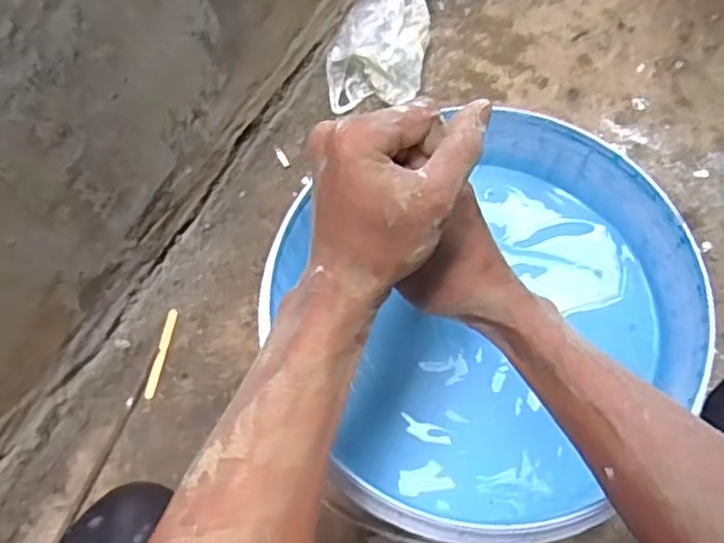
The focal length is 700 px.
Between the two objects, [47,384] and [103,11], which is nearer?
[103,11]

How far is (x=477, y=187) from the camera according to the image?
589 millimetres

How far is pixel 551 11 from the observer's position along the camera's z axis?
3.345 ft

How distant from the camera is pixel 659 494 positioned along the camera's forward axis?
349 mm

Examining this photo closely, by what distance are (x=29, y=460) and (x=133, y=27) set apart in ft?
1.66

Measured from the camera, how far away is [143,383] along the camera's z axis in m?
0.84

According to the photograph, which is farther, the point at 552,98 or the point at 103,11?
the point at 552,98

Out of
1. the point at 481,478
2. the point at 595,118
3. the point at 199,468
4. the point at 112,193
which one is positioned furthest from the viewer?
the point at 595,118

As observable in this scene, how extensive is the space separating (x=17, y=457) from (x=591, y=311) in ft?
2.16

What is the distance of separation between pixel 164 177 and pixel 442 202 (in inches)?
21.40

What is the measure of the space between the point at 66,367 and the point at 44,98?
1.147 ft

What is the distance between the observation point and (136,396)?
2.770 ft

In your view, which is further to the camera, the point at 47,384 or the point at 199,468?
the point at 47,384

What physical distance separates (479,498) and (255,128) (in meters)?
0.58

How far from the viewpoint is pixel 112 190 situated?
0.75 m

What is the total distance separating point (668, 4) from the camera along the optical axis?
101.1 centimetres

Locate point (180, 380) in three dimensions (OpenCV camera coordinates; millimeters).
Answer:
(-220, 132, 863)

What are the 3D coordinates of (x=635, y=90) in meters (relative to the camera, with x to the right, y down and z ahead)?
(0.384, -0.254, 0.974)

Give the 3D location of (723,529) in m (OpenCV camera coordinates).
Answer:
(0.170, 0.121, 0.327)

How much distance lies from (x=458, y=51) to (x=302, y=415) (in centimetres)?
78.2

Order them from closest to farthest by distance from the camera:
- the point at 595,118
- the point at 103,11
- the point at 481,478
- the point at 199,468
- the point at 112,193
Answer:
the point at 199,468 → the point at 481,478 → the point at 103,11 → the point at 112,193 → the point at 595,118

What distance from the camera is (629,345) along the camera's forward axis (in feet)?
1.77

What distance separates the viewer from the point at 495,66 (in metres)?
0.98
